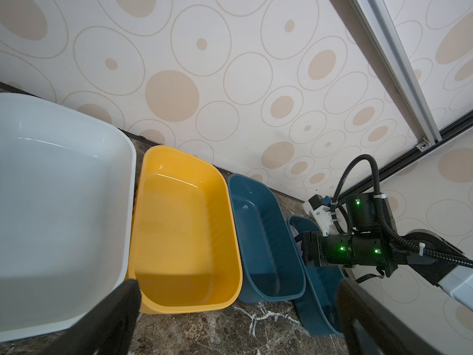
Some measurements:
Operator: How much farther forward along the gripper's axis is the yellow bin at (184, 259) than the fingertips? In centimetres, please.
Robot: 16.9 cm
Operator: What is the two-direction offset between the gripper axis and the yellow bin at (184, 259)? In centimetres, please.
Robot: 8.4 cm left, 16.9 cm down
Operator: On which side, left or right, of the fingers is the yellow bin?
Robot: left
